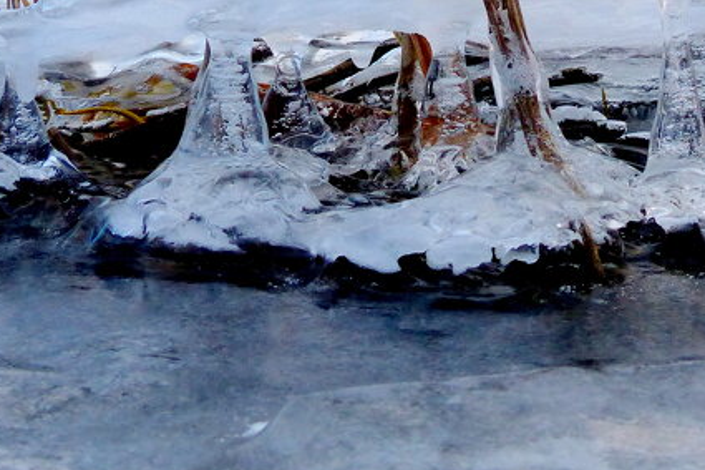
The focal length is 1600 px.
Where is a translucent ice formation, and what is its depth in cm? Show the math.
Position in the image: (221, 171)
Edges: (163, 246), (264, 113)
Span in pixels = √((264 - 163)² + (246 - 113)²) = 167 px
Actual span ≈ 6.3 cm
Depth = focal length × actual span / span in pixels = 1600 × 6.3 / 167 = 60.4 cm
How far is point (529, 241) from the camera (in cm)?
54.8
